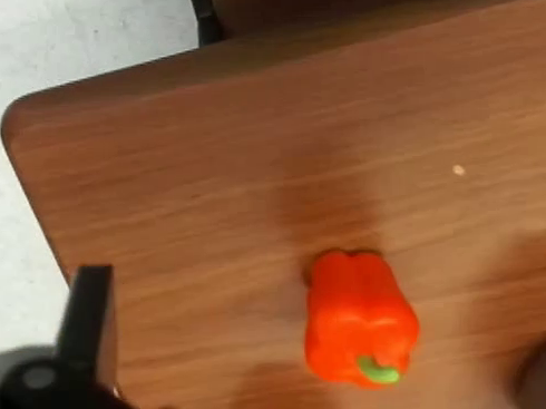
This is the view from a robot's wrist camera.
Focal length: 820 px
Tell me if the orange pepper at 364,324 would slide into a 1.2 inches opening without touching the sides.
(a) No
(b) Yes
a
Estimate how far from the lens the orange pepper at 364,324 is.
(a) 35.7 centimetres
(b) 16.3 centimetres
a
